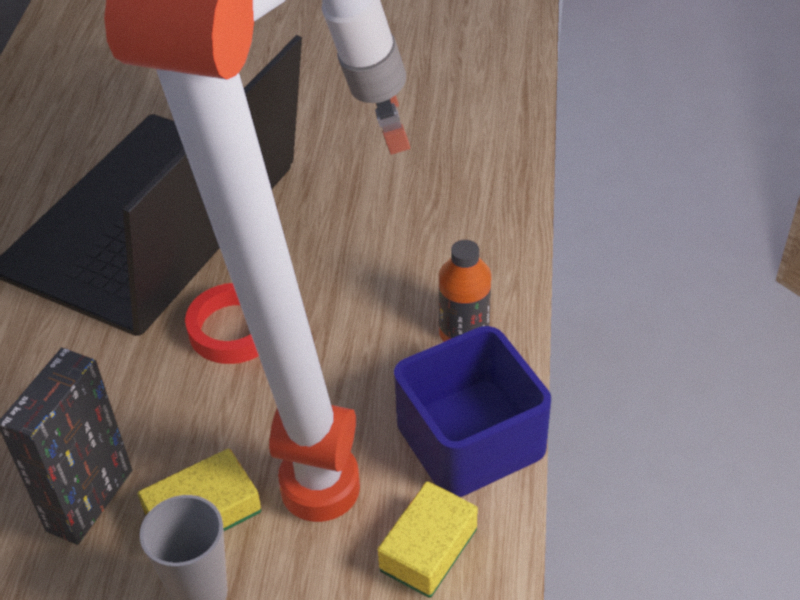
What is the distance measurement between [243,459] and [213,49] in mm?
657

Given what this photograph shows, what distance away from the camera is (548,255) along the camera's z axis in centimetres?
143.8

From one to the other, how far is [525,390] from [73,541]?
47.3cm

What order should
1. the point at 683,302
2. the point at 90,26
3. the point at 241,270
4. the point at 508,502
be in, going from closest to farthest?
the point at 241,270 → the point at 508,502 → the point at 90,26 → the point at 683,302

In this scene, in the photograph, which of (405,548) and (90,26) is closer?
(405,548)

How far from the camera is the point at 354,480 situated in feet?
3.891

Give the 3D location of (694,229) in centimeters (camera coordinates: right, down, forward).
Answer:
(68.2, -16.3, 278.5)

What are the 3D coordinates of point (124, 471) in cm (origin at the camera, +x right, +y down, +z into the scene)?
(-28.0, 17.5, 122.5)

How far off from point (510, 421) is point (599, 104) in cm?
208.5

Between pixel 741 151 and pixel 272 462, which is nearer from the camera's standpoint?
pixel 272 462

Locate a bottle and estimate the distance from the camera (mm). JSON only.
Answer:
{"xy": [463, 291], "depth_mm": 1274}

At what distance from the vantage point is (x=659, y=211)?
283.0 centimetres

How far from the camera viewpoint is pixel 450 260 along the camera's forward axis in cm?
128.0

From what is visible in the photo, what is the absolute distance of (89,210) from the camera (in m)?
1.499

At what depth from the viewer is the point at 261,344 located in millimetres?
971

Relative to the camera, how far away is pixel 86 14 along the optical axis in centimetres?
181.8

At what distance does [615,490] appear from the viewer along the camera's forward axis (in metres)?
2.303

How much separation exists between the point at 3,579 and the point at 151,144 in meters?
0.639

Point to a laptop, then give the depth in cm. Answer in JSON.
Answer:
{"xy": [156, 221], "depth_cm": 126.7}
